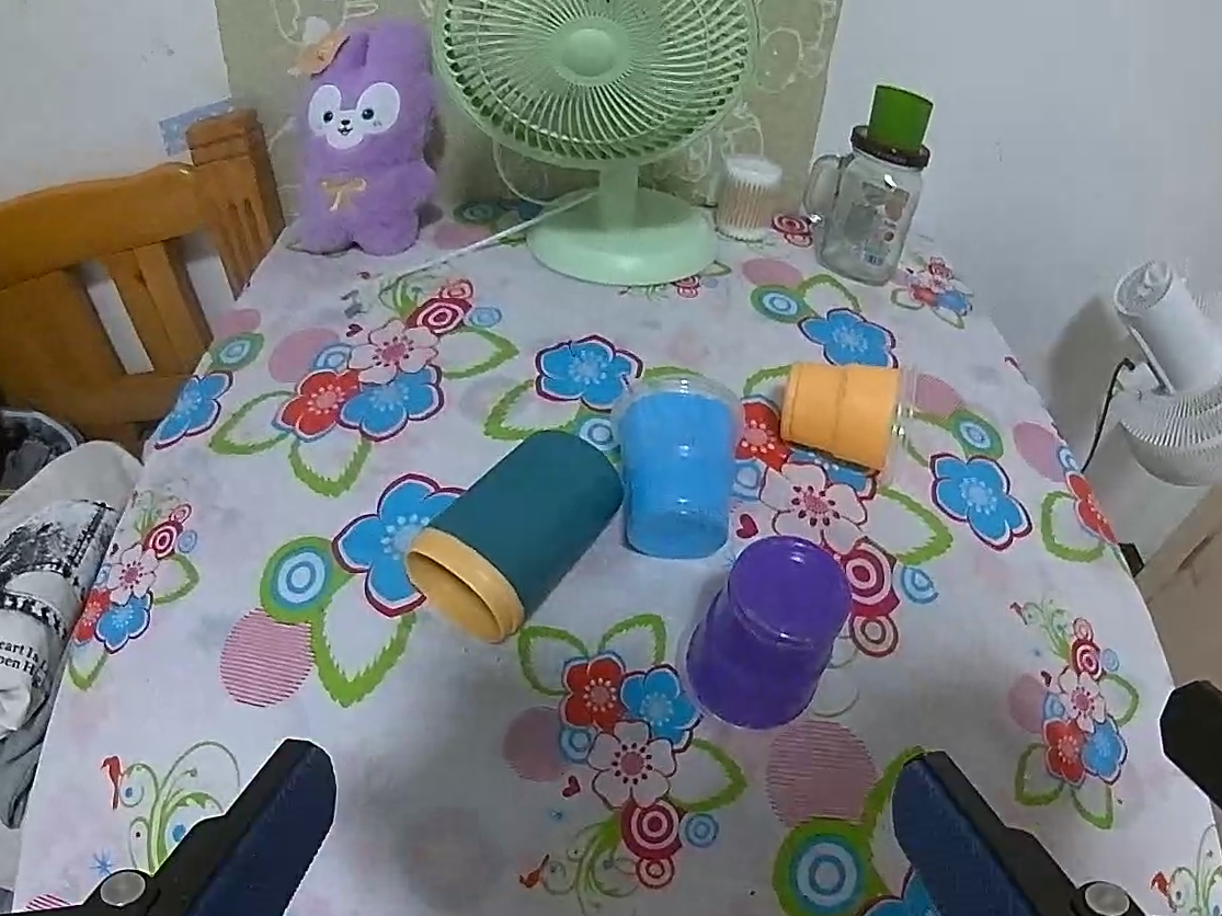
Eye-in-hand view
Which way should I push the purple plush to get it closer to the green desk fan: left or right, from the camera's view?
(A) left (B) right
(B)
Turn this photo 90° to the right: does the purple cup at pixel column 768, row 636 end up above or below the purple plush?
(A) below (B) above
(A)
Scanning the image from left to right, is the blue cup at pixel column 675, row 474 passed before the green lid?
(A) yes (B) no
(A)
After the wrist spins the camera half a turn around its viewing axis, where would the green lid be relative to the blue cup at pixel column 675, row 474: right or left?
(A) left (B) right
(A)
Consider two claims. First: the orange cup at pixel column 842, row 416 is farther from the lens than the purple cup at pixel column 768, row 636. Second: the purple cup at pixel column 768, row 636 is farther from the lens than the orange cup at pixel column 842, row 416. Which one is wrong, the first claim or the second claim?
(A) the first claim (B) the second claim
(B)
For an observer way out past the purple cup at pixel column 768, row 636 and the purple plush, facing the camera, which would be the background object, the purple plush or the purple cup at pixel column 768, row 636?
(A) the purple plush (B) the purple cup
(B)
